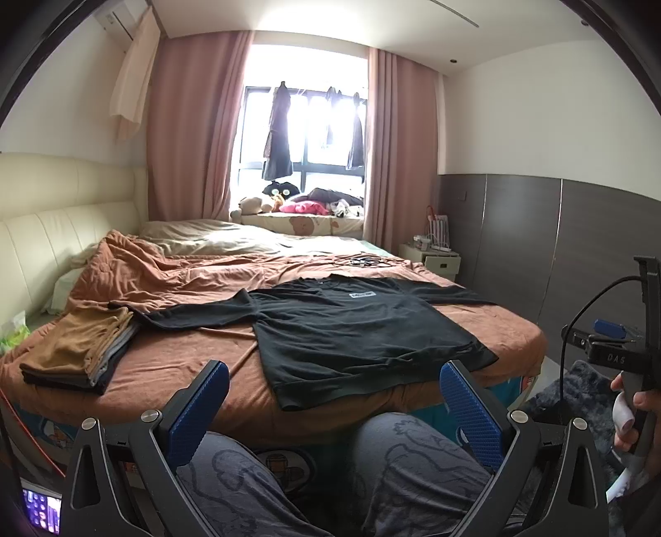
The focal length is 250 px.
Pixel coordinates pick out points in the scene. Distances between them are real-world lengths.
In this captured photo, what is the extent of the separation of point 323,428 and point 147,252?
110.8 cm

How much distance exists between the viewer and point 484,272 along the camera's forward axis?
1.800 meters

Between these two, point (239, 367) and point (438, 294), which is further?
point (438, 294)

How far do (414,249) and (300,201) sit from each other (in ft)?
3.461

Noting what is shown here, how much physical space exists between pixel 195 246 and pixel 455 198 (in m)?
2.099

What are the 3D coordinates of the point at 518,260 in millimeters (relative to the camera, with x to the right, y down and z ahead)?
(1354, -190, 1473)

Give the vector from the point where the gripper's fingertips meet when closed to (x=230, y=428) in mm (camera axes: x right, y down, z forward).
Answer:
(-169, 203, 220)

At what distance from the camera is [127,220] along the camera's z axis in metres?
1.166

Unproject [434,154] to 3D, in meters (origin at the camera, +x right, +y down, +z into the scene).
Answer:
(0.967, -1.247, 2.027)

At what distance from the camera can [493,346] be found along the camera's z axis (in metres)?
0.579

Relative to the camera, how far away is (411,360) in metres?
0.496

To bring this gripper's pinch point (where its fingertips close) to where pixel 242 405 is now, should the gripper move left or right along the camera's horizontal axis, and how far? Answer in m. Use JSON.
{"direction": "left", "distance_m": 0.147}

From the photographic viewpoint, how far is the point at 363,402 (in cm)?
41.6

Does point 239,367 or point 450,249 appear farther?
point 450,249

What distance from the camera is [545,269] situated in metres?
1.248

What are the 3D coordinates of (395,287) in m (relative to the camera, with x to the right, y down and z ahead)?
(0.255, 0.003, 0.993)

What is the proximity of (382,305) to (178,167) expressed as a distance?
1.510m

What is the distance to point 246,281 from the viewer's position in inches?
38.72

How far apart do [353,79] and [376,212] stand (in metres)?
1.442

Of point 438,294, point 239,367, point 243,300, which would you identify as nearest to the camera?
point 239,367

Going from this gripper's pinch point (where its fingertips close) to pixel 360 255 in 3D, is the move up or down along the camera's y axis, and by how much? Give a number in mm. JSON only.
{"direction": "up", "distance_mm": 211}

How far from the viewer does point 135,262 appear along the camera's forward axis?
78.7 centimetres

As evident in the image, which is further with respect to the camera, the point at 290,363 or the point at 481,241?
the point at 481,241

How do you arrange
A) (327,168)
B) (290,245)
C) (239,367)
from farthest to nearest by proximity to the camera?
(327,168) → (290,245) → (239,367)

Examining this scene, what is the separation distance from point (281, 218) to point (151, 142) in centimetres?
116.4

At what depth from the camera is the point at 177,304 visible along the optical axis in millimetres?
744

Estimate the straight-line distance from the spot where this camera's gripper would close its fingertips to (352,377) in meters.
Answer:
0.350
